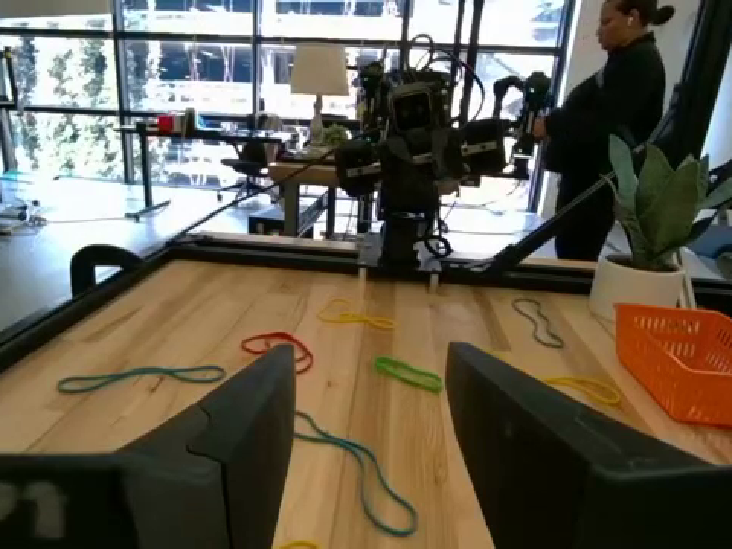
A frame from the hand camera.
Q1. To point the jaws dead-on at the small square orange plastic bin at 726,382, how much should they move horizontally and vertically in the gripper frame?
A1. Jog 0.311 metres to the right and 0.158 metres down.

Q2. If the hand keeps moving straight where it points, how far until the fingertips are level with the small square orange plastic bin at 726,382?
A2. It's 0.250 metres.

